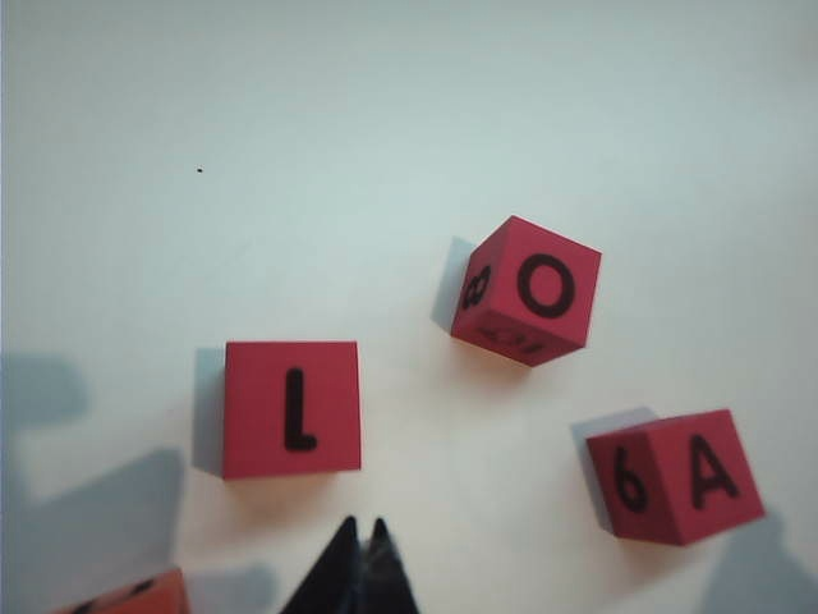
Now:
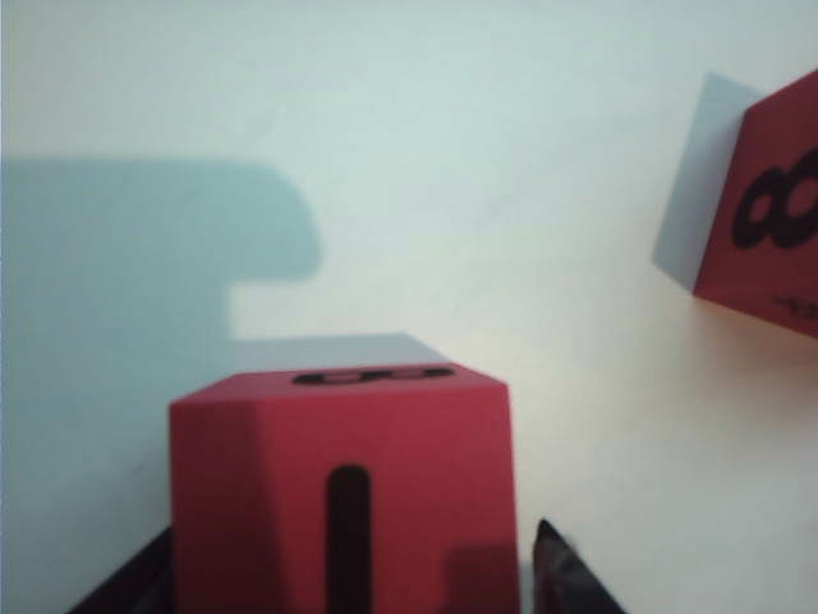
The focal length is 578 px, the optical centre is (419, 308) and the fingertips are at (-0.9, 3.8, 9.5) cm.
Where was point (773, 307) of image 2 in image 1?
[480, 336]
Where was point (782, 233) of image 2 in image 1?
[474, 300]
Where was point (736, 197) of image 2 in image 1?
[464, 290]
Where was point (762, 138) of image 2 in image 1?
[473, 265]
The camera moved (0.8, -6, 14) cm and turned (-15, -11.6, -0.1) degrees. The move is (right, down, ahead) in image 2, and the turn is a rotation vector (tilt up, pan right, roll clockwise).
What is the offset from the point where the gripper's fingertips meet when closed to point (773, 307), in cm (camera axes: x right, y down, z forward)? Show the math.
Same point in image 1: (480, 336)
Lens distortion: small
Corrected for the turn = (480, 336) rotated by (15, 11.6, 0.1) degrees = (606, 180)
Disparity in x = 606 − 773 = -167 px
Pixels from centre = 606 − 419 = 187 px
Depth = (focal length × move right − pixels from centre × move ahead) ÷ disparity = (578 × 0.8 − 187 × 14) ÷ (-167) = (462.4 − 2618) ÷ (-167) = -2155.6 ÷ (-167) = 12.9 cm
Right of the camera = (x − centre x) × depth ÷ focal length = (773 − 419) × 12.9 ÷ 578 = 7.9 cm
Down from the camera = (y − centre y) × depth ÷ focal length = (307 − 308) × 12.9 ÷ 578 = 0.0 cm
From the fingertips = (right, down, depth) − fingertips = (7.9, 0.0, 12.9) − (-0.9, 3.8, 9.5) = (8.8, -3.8, 3.4) cm
Between the fingers? no
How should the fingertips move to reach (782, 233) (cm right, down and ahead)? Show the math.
Same point in image 1: (474, 300)
Lens distortion: small
Corrected for the turn = (474, 300) rotated by (15, 11.6, 0.1) degrees = (602, 140)
Disparity in x = 602 − 782 = -180 px
Pixels from centre = 602 − 419 = 183 px
Depth = (focal length × move right − pixels from centre × move ahead) ÷ disparity = (578 × 0.8 − 183 × 14) ÷ (-180) = (462.4 − 2562) ÷ (-180) = -2099.6 ÷ (-180) = 11.7 cm
Right of the camera = (x − centre x) × depth ÷ focal length = (782 − 419) × 11.7 ÷ 578 = 7.3 cm
Down from the camera = (y − centre y) × depth ÷ focal length = (233 − 308) × 11.7 ÷ 578 = -1.5 cm
From the fingertips = (right, down, depth) − fingertips = (7.3, -1.5, 11.7) − (-0.9, 3.8, 9.5) = (8.2, -5.3, 2.2) cm
Between the fingers? no
